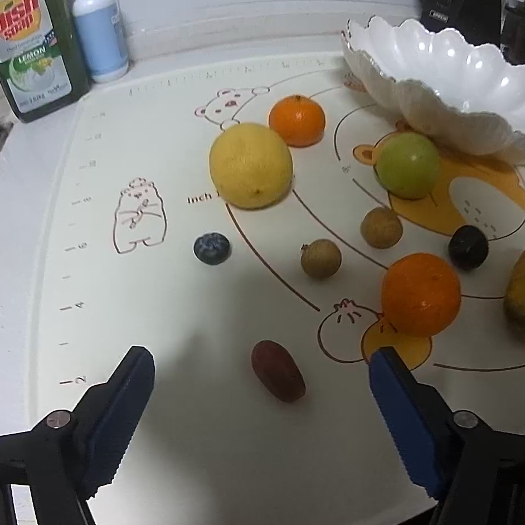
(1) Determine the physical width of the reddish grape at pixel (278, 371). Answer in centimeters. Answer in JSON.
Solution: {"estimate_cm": 1.9}
